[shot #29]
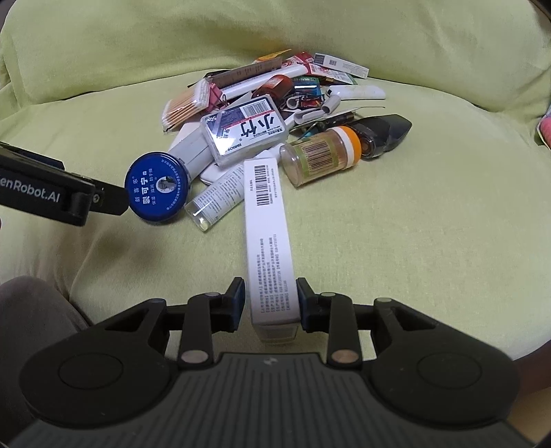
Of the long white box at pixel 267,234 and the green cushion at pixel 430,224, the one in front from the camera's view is the long white box.
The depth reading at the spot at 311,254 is 0.215 m.
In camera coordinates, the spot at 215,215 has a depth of 0.239 m.
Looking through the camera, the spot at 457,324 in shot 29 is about 0.173 m away.
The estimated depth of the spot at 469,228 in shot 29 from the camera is 0.222 m.
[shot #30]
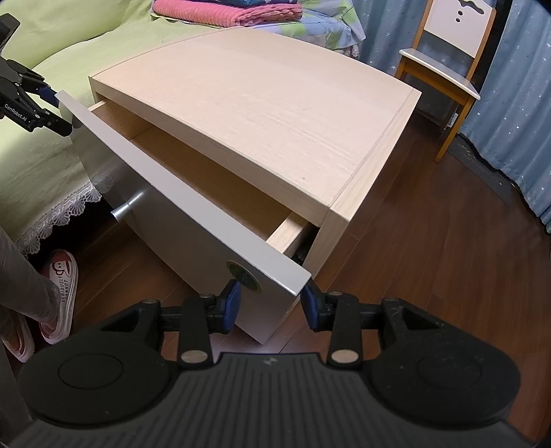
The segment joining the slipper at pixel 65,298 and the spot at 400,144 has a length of 1.417 m.
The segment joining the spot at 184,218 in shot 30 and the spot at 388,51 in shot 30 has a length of 1.602 m.
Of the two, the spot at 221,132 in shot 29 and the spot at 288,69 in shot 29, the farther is the spot at 288,69 in shot 29.
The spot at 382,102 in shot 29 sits 0.388 m from the camera.
